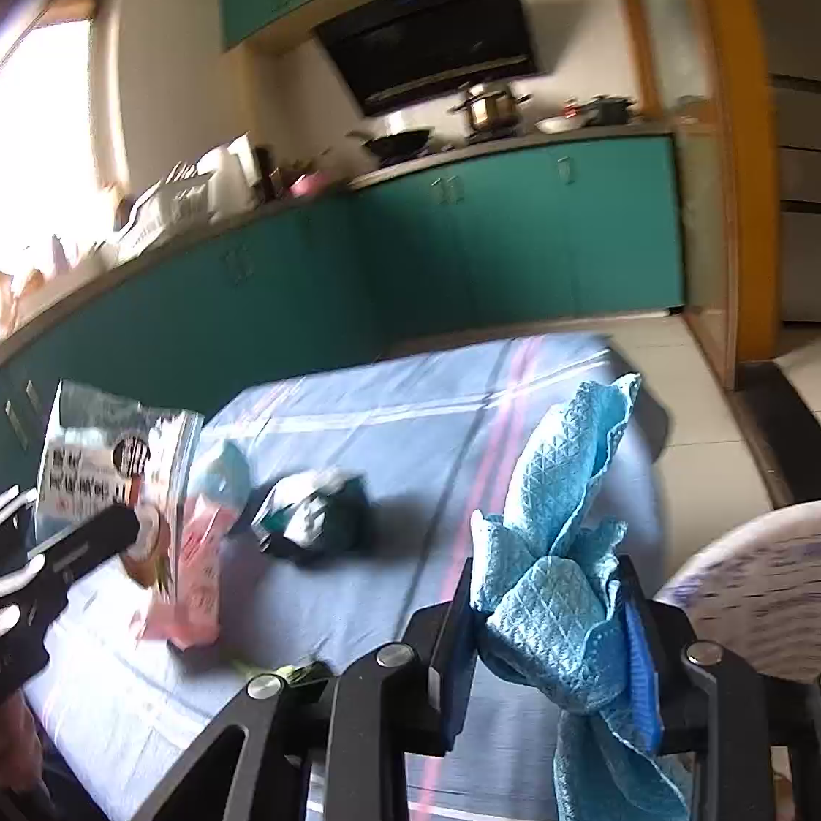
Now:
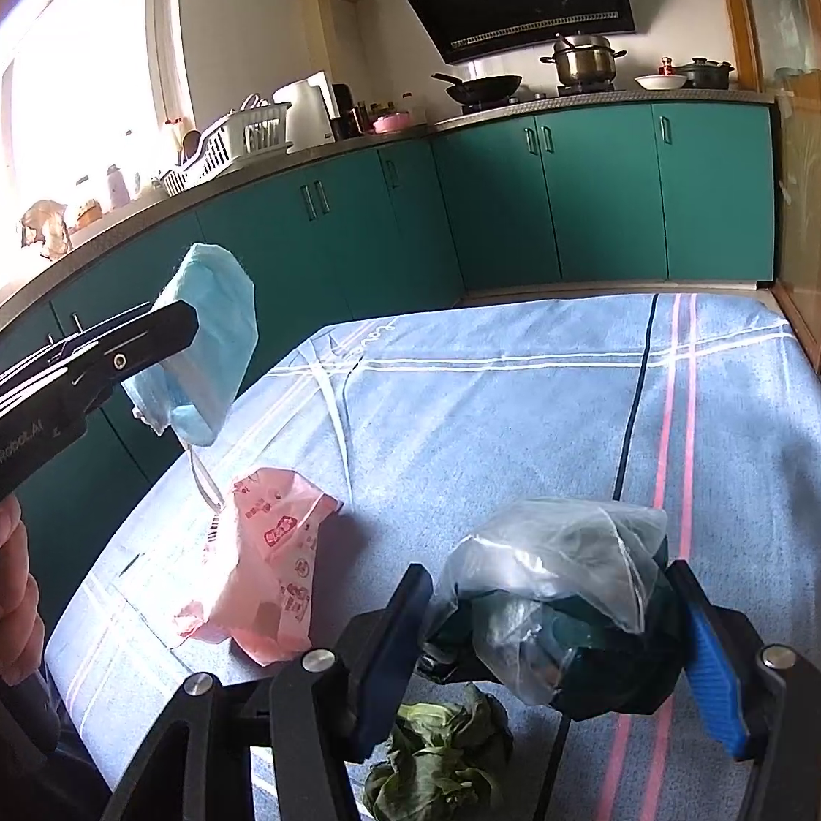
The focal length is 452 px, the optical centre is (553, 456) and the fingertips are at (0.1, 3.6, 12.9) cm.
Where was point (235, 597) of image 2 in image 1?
[161, 601]
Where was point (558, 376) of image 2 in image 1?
[414, 424]
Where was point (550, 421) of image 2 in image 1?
[401, 461]
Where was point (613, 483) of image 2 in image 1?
[435, 506]
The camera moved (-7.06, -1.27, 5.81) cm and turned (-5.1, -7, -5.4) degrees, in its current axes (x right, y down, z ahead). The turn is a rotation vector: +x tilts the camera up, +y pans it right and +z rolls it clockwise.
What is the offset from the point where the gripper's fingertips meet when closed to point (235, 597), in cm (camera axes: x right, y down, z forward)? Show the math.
Match in image 1: (161, 601)
Lens distortion: too large to triangulate
Depth ≈ 13.5 cm
Right of the camera ≈ -12.2 cm
Down from the camera ≈ 5.4 cm
From the fingertips = (right, down, depth) - fingertips = (-12.2, 5.4, 13.5) - (0.1, 3.6, 12.9) = (-12.3, 1.8, 0.6) cm
Between the fingers? no
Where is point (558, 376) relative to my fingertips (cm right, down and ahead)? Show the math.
Match in image 1: (414, 424)
Lens distortion: too large to triangulate
Depth ≈ 31.7 cm
Right of the camera = (x - centre x) * depth / focal length = (558 - 553) * 31.7 / 452 = 0.4 cm
Down from the camera = (y - centre y) * depth / focal length = (376 - 456) * 31.7 / 452 = -5.6 cm
From the fingertips = (right, down, depth) - fingertips = (0.4, -5.6, 31.7) - (0.1, 3.6, 12.9) = (0.3, -9.2, 18.8) cm
Between the fingers? no
